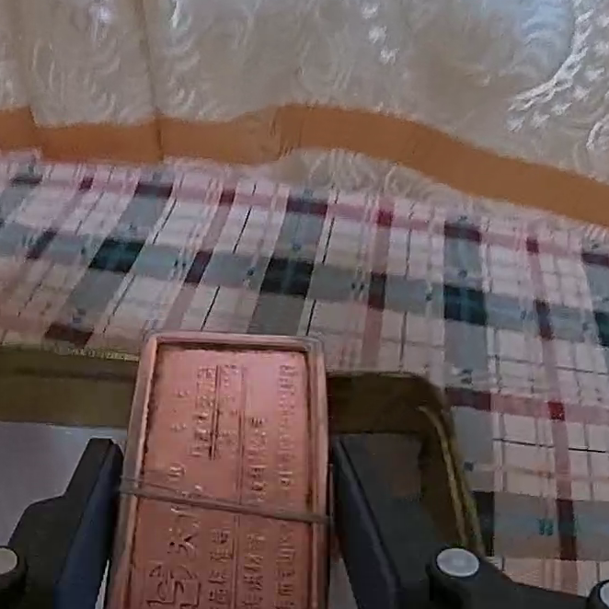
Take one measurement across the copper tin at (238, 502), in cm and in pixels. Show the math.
True size ≈ 4.0 cm
Edges: (122, 496), (328, 508)
Size in pixels = √((328 - 122)² + (508 - 496)²) = 206 px
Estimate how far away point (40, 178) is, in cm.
32.4
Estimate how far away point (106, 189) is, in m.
0.313
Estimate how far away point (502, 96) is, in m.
0.256
